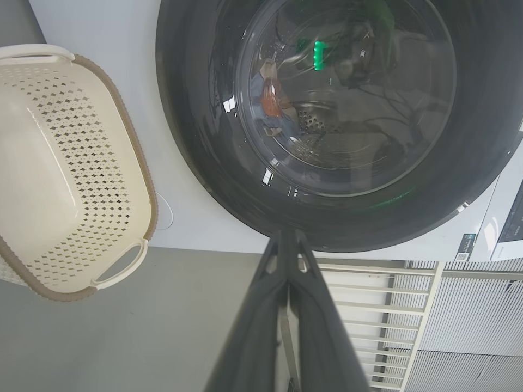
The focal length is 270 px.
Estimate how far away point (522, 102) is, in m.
0.29
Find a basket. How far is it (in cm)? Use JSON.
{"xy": [52, 204], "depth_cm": 42.7}
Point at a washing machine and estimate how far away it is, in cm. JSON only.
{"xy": [378, 123], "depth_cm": 38.7}
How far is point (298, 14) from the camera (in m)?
0.35
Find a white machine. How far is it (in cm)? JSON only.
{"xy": [499, 229], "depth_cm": 43.4}
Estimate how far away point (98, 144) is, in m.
0.43
